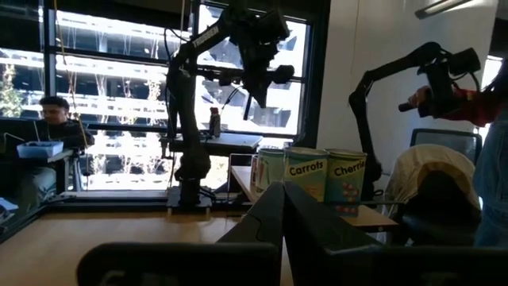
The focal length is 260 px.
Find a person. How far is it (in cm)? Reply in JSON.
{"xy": [51, 111], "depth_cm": 209.8}
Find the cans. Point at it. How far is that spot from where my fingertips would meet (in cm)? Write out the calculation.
Where the fingertips would meet: pixel (280, 190), depth: about 11.0 cm
Cans: pixel (305, 171), depth: about 35.6 cm
Forward = object depth - fingertip depth = 35.6 - 11.0 = 24.6 cm
Right of the fingertips: about 5.9 cm
Down from the fingertips: about 1.7 cm
Total distance = sqrt(forward^2 + right^2 + down^2) = sqrt(24.6^2 + 5.9^2 + 1.7^2) = 25.4 cm
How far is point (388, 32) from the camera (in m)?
2.572
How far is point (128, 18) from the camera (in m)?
2.605
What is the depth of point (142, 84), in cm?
274.0
